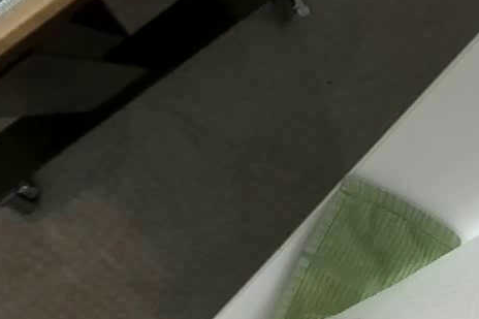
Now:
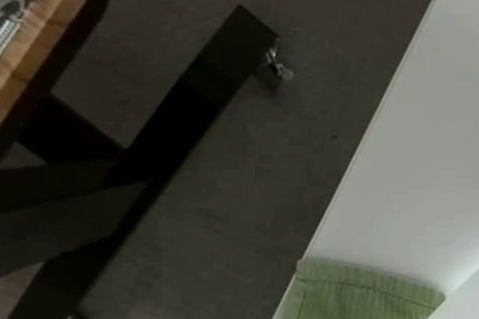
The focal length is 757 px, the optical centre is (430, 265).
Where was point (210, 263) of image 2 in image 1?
[175, 167]
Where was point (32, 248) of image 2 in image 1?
[43, 99]
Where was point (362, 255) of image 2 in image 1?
[399, 186]
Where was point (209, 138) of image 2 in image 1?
[208, 48]
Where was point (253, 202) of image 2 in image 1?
[234, 121]
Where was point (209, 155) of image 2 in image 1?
[204, 63]
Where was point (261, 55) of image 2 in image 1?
out of view
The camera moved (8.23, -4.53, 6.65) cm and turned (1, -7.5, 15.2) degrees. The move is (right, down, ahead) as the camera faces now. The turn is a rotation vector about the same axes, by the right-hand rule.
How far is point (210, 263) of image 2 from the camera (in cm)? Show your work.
In image 1: (175, 167)
Lens distortion: small
Without the rotation = (175, 167) rotated by (-1, 7.5, -15.2) degrees = (266, 238)
Parallax in x = 266 − 210 = 56 px
Pixels from centre = 266 − 430 = -164 px
Depth = (focal length × move right − pixels from centre × move ahead) ÷ parallax = (757 × 8.23 − (-164) × 6.65) ÷ 56 = (6230.11 − (-1090.6)) ÷ 56 = 7320.71 ÷ 56 = 130.7 cm
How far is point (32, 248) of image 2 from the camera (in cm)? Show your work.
In image 1: (43, 99)
Lens distortion: small
Without the rotation = (43, 99) rotated by (-1, 7.5, -15.2) degrees = (135, 210)
Parallax in x = 135 − 32 = 103 px
Pixels from centre = 135 − 430 = -295 px
Depth = (focal length × move right − pixels from centre × move ahead) ÷ parallax = (757 × 8.23 − (-295) × 6.65) ÷ 103 = (6230.11 − (-1961.75)) ÷ 103 = 8191.86 ÷ 103 = 79.5 cm
